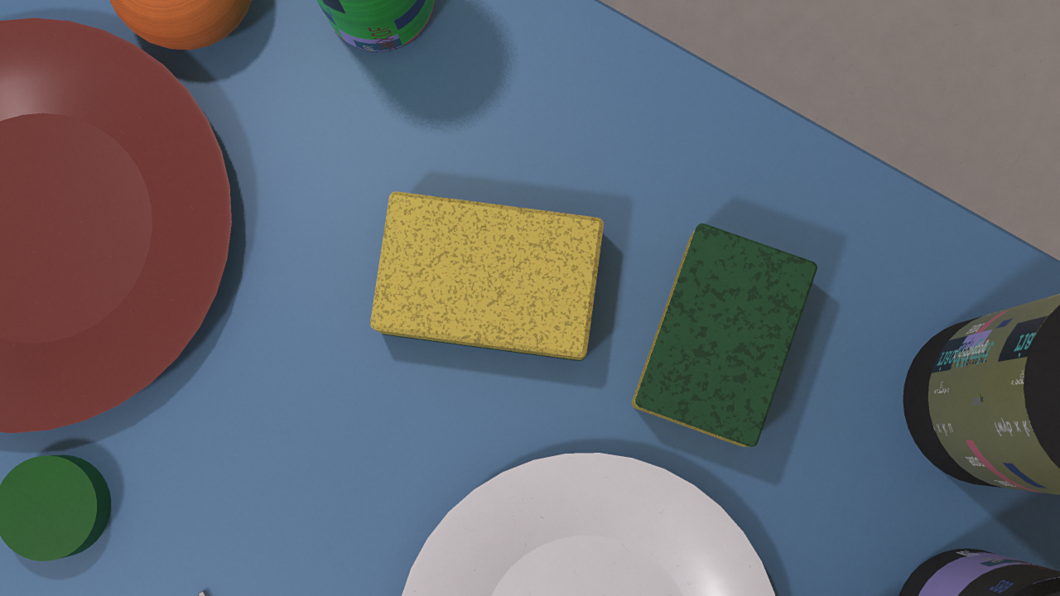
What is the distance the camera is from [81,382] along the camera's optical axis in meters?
0.564

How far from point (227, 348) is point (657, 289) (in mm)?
202

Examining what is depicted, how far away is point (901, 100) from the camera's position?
1409mm

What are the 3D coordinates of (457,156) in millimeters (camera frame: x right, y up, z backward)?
(-34, 67, -584)

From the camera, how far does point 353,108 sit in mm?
588

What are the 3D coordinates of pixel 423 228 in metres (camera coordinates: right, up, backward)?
(-0.047, 0.031, -0.550)

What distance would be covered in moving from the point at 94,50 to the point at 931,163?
1054mm

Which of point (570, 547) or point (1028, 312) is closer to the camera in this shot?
point (1028, 312)

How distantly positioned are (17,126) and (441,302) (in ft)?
0.738

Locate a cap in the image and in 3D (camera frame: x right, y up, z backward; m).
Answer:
(53, 507), at (-0.214, -0.094, -0.553)

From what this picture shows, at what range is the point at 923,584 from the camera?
20.77 inches

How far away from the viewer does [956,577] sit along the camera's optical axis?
0.501 m

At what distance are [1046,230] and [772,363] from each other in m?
0.983

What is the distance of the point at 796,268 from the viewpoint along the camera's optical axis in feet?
1.764

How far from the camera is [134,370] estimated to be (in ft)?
1.839

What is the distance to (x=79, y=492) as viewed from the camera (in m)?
0.554

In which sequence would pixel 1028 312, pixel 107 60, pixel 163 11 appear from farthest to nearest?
pixel 107 60 > pixel 163 11 > pixel 1028 312

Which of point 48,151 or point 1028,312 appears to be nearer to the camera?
point 1028,312
